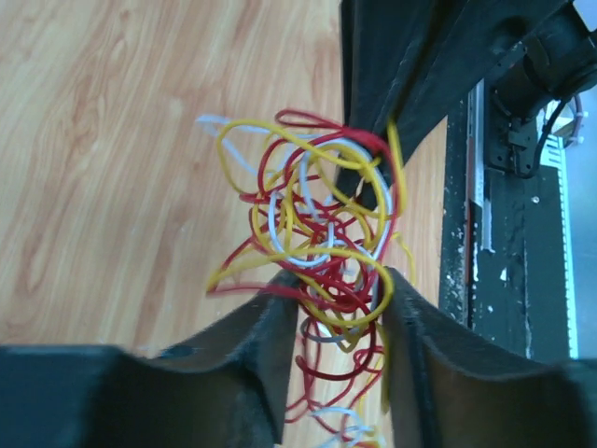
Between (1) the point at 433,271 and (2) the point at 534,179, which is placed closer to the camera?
(1) the point at 433,271

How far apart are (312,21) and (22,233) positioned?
1.203 feet

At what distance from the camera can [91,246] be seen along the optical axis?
361 millimetres

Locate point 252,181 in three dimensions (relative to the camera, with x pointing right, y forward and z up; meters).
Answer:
(-0.044, 0.404, 0.042)

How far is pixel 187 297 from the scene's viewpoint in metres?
0.361

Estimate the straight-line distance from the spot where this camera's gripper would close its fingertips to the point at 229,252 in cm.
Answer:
24.3

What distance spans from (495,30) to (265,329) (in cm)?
8.9

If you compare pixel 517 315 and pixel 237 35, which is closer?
pixel 517 315

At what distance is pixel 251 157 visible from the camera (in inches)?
16.20

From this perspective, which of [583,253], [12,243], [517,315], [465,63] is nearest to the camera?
[465,63]

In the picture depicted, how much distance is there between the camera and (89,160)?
38.3 cm

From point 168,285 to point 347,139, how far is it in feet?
0.912

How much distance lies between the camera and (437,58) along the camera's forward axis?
3.97 inches

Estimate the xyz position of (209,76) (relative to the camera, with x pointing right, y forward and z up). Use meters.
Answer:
(-0.091, 0.430, 0.153)

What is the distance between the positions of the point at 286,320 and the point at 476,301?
0.352 meters

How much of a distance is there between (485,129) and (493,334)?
243mm

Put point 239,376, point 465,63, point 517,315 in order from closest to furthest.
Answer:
point 239,376
point 465,63
point 517,315

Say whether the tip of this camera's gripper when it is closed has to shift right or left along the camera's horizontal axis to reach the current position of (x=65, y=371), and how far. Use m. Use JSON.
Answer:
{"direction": "left", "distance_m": 0.035}

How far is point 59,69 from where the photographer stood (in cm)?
40.5

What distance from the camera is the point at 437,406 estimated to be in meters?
0.064

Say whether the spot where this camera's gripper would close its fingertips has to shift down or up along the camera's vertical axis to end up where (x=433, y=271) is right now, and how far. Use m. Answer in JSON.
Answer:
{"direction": "down", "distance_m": 0.030}

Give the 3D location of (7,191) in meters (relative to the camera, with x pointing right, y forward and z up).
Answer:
(-0.241, 0.363, 0.027)

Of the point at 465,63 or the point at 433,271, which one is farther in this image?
the point at 433,271

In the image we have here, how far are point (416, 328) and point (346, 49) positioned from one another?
80mm

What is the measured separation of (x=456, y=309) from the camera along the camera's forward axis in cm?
40.5

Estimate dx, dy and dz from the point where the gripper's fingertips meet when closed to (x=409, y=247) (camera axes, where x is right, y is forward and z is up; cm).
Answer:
(10.1, 26.3, -0.6)

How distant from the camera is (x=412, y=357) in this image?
8.4 cm
